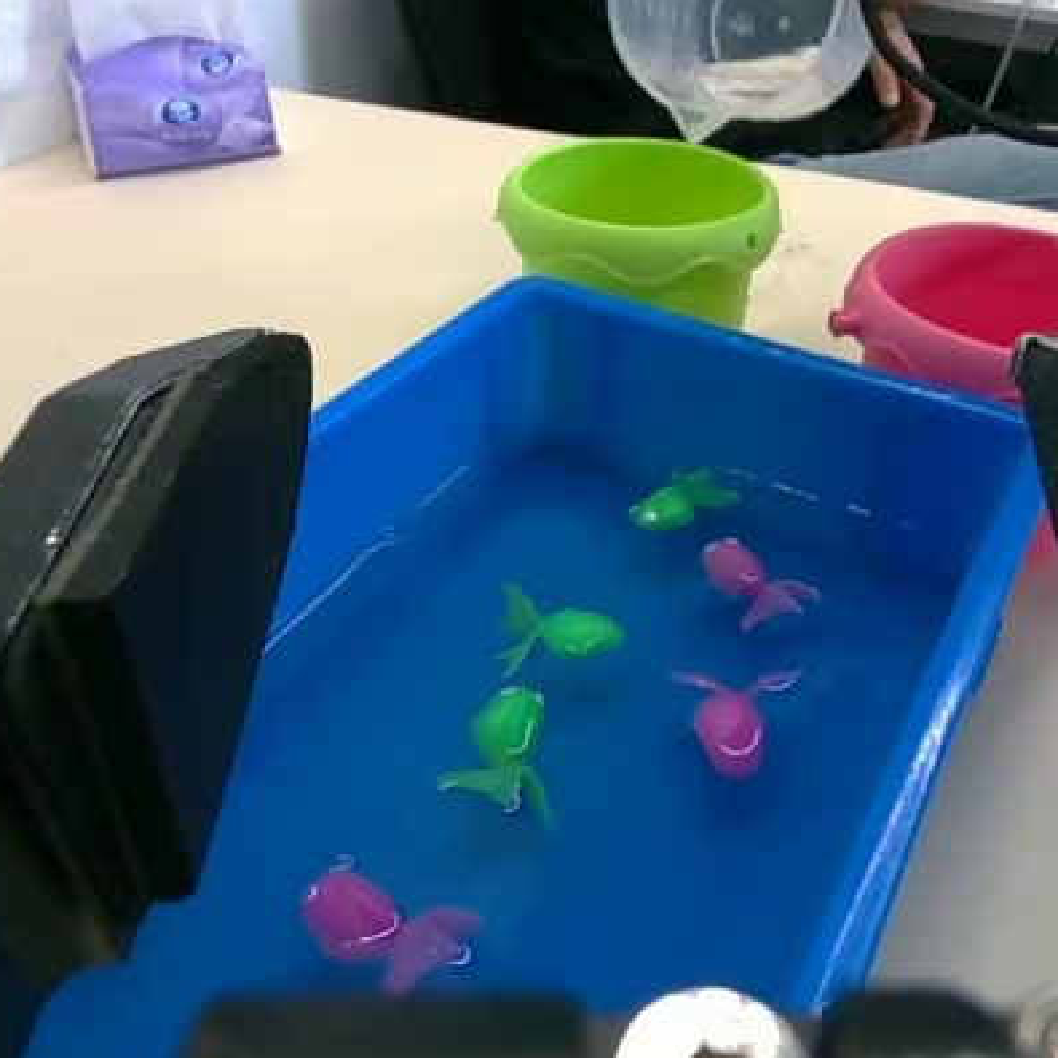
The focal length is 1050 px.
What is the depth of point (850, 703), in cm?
29.7
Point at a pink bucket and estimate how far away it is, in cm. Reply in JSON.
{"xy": [992, 290], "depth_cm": 40.5}
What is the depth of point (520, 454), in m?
0.393
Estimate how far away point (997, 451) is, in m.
0.304
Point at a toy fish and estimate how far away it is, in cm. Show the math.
Pixel: (510, 724)
Edge pixels: (498, 802), (539, 695)
Apparent span = √((539 - 498)² + (802 - 695)²) = 115 px
Real span ≈ 3.1 cm
Depth = focal length × real span / apparent span = 1050 × 3.1 / 115 = 28.3 cm
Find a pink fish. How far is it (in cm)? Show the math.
Pixel: (354, 920)
Edge pixels: (303, 897), (460, 965)
Apparent span = √((460 - 303)² + (965 - 897)²) = 171 px
Real span ≈ 4.0 cm
Depth = focal length × real span / apparent span = 1050 × 4.0 / 171 = 24.6 cm
